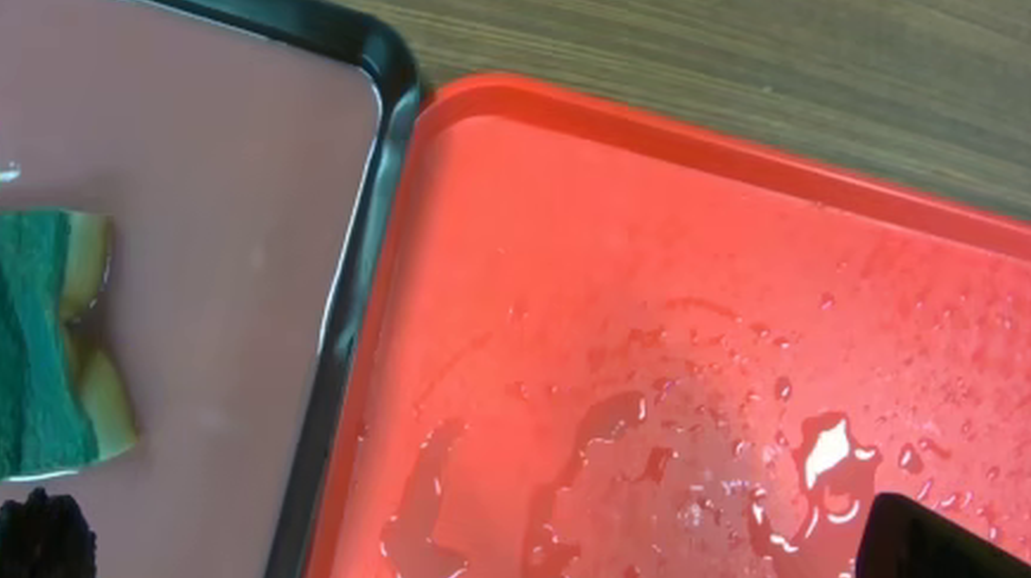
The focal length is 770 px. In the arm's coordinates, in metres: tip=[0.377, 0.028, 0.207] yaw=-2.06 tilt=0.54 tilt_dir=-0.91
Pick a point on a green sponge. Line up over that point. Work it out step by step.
Green sponge: at (15, 264)
Spot straight below the gripper: (343, 368)
Error right in the picture ≈ -0.111 m
Error up in the picture ≈ 0.038 m
Picture right, in the arm's axes = (cos(yaw), sin(yaw)) = (cos(-2.06), sin(-2.06)) = (-0.470, -0.883)
Picture up, in the arm's axes = (-sin(yaw), cos(yaw)) = (0.883, -0.470)
Move = error right × picture right + error up × picture up = -0.111 × (-0.470, -0.883) + 0.038 × (0.883, -0.470) = (0.086, 0.080) m
New position = tip + move = (0.377, 0.028) + (0.086, 0.080) = (0.463, 0.108) m
Distance to move = √(0.086² + 0.080²) = 0.117 m
Lined up before moving (within 0.02 m)? 0.117 ≥ 0.02, so no
